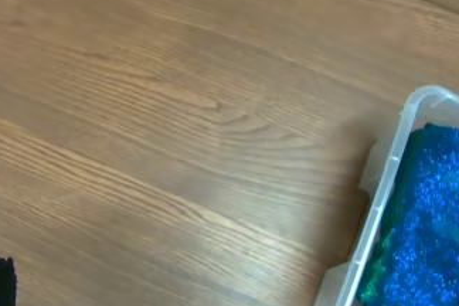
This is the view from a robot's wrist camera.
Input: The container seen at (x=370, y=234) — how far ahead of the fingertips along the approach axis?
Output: ~24.9 cm.
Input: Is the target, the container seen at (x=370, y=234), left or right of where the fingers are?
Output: Right.
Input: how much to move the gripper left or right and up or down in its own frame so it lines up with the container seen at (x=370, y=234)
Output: 11.8 cm right / 19.4 cm down.
